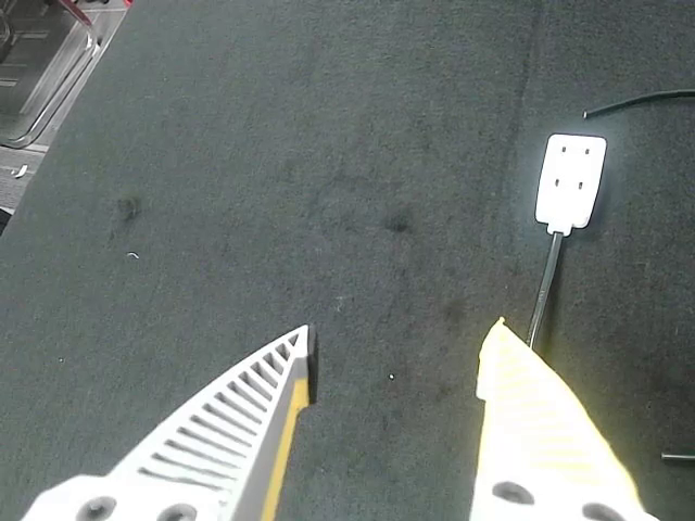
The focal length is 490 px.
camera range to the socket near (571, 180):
0.269 m
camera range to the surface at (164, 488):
0.075 m
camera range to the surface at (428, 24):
0.364 m
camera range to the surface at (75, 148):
0.429 m
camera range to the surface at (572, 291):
0.267 m
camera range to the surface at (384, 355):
0.285 m
